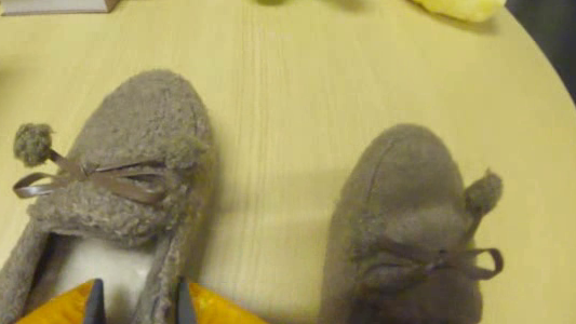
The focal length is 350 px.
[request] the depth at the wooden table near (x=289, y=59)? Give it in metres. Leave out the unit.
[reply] 0.304
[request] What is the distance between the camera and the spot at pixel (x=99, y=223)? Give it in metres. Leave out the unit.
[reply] 0.127
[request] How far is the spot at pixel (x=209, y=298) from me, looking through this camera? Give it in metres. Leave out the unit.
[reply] 0.131
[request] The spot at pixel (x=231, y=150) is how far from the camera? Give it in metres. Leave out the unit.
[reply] 0.244
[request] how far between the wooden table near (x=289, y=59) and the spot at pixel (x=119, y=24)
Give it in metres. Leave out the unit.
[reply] 0.184
